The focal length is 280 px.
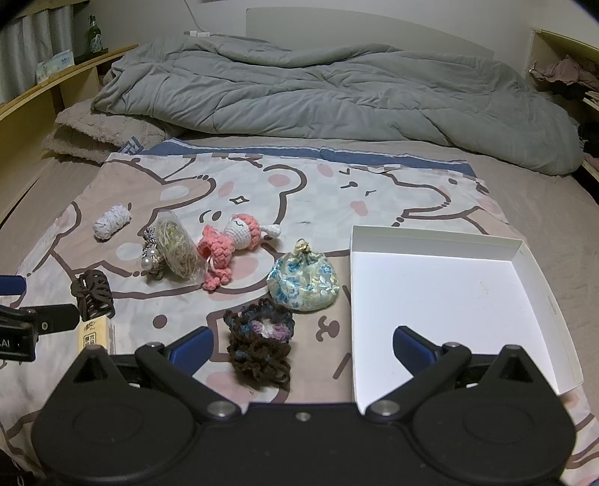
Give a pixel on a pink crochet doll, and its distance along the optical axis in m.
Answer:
(228, 250), 0.362 m

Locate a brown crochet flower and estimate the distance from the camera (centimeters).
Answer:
[258, 343], 26.2 centimeters

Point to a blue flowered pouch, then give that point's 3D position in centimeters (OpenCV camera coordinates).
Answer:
(303, 283), at (-0.2, 3.0, 34.1)

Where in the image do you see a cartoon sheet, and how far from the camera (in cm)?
(299, 186), 52.3 cm

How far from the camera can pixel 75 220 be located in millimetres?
441

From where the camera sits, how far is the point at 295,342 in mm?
315

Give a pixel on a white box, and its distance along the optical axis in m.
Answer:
(539,283), 0.322 m

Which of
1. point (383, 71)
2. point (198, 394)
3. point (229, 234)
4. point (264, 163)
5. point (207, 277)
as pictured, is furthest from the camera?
point (383, 71)

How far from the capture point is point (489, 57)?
83.8cm

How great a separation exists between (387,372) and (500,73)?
124.9cm

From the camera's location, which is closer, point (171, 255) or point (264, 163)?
point (171, 255)

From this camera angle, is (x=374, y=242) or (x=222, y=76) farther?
(x=222, y=76)

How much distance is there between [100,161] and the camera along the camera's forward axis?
0.62 meters

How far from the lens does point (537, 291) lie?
0.33m

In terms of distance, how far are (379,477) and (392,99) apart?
867 mm

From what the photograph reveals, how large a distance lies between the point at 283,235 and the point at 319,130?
1.406ft

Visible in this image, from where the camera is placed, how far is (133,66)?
54.6 cm

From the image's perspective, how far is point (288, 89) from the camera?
73.0 cm

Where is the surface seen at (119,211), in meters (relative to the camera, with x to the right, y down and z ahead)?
(-0.351, -0.091, 0.436)

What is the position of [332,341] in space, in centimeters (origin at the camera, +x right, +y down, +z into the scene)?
(3.1, 9.6, 31.6)

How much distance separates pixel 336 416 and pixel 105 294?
0.40 metres

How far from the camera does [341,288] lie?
1.219 ft
